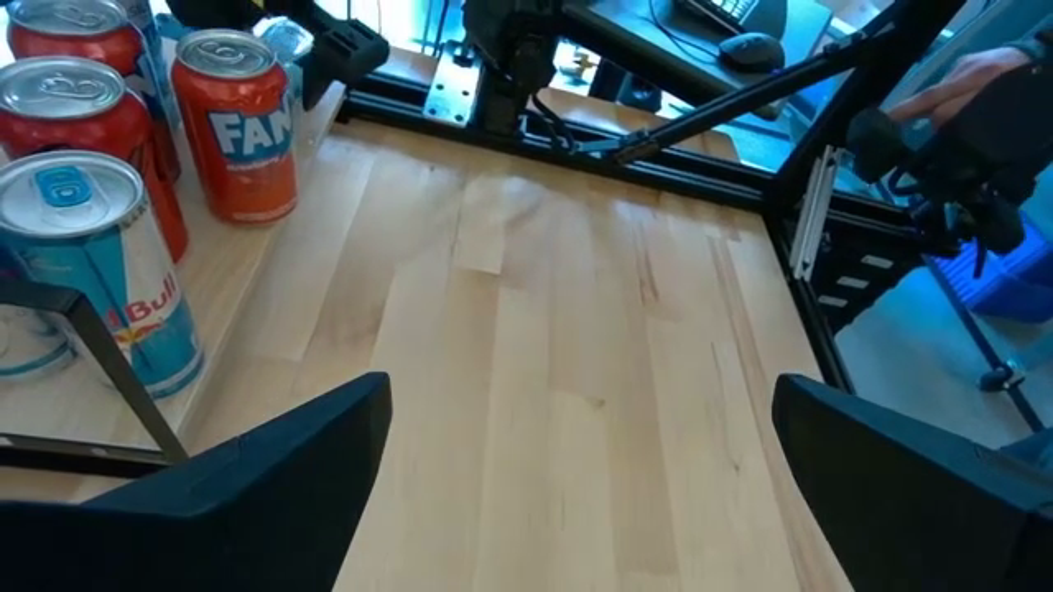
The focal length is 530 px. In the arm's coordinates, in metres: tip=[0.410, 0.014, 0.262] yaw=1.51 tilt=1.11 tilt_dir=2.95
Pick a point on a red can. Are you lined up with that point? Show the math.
Red can: at (71, 107)
Spot straight below the gripper: below the image
Error right in the image ≈ -0.221 m
Error up in the image ≈ 0.185 m
Image right, in the arm's axes = (cos(yaw), sin(yaw)) = (cos(1.51), sin(1.51)) = (0.061, 0.998)
Image up, in the arm's axes = (-sin(yaw), cos(yaw)) = (-0.998, 0.061)
Move = error right × image right + error up × image up = -0.221 × (0.061, 0.998) + 0.185 × (-0.998, 0.061) = (-0.198, -0.209) m
New position = tip + move = (0.410, 0.014) + (-0.198, -0.209) = (0.212, -0.195) m
Distance to move = √((-0.198)² + (-0.209)²) = 0.288 m
Lined up (within 0.02 m)? 0.288 ≥ 0.02, so no
